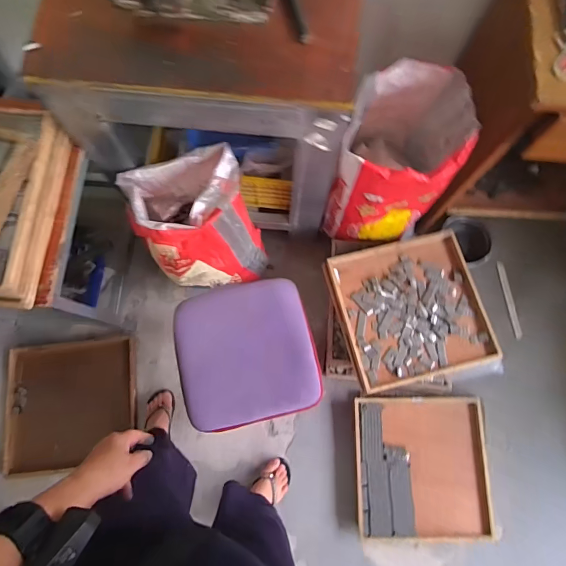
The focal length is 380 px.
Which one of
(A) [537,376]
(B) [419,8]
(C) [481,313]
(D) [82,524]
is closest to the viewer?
(D) [82,524]

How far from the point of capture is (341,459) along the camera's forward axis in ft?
4.138

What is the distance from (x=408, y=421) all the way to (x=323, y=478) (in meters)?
0.331

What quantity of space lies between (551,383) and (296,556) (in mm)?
1127

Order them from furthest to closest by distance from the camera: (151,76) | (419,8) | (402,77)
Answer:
(419,8)
(402,77)
(151,76)

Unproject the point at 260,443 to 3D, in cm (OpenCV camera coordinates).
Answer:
(-7.2, 52.4, 125.0)

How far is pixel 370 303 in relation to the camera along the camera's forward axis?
3.748ft

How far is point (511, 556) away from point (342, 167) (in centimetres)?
132.7

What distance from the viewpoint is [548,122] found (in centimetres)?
74.4

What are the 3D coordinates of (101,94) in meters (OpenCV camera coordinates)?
(-0.338, -0.350, 0.712)

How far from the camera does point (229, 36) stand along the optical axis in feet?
2.379

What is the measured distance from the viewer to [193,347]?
0.870 m

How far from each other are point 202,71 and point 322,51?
237 millimetres

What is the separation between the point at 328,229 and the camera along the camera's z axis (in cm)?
126.6

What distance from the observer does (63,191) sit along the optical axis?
2.866ft

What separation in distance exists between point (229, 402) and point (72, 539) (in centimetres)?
49.2

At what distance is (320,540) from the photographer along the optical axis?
1.163 metres

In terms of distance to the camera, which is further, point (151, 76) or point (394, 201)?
point (394, 201)

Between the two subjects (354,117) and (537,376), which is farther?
(537,376)

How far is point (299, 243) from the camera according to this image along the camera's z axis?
1.400 meters

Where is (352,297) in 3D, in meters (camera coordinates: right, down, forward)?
(0.206, 0.042, 1.144)

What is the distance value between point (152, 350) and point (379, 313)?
2.527 feet

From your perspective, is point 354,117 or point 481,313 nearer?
point 354,117
